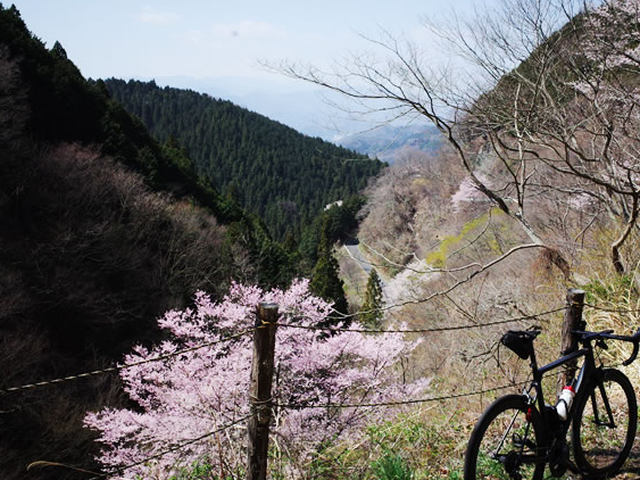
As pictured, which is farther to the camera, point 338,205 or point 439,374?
point 338,205

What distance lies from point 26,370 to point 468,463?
1637 cm

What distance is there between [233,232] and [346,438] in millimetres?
23373

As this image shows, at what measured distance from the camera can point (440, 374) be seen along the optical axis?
11951mm

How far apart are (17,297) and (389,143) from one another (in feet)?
45.4

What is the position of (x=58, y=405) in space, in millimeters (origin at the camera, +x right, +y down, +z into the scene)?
(-7100, 4541, 14470)

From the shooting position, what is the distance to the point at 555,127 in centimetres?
825

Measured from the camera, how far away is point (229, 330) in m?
11.0

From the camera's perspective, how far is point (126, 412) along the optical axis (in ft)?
30.0

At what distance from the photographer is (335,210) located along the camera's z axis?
5574 centimetres

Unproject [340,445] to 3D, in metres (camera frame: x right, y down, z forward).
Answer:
(0.20, 1.93, 4.72)

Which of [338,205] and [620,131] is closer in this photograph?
[620,131]

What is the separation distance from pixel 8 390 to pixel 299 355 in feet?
17.9

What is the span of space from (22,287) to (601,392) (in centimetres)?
1899

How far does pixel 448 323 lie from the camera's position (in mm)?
14790

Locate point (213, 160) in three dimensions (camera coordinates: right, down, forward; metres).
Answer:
(-15.58, -11.62, 77.57)

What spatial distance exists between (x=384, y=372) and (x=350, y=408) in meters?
3.10

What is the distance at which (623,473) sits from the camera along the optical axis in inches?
128

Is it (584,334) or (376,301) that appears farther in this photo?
(376,301)

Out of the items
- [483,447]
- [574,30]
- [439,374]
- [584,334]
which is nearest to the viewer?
[584,334]

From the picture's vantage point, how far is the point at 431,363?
49.6 ft

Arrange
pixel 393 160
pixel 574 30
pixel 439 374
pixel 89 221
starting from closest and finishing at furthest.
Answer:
pixel 574 30, pixel 439 374, pixel 89 221, pixel 393 160

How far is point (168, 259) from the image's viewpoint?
2623 cm
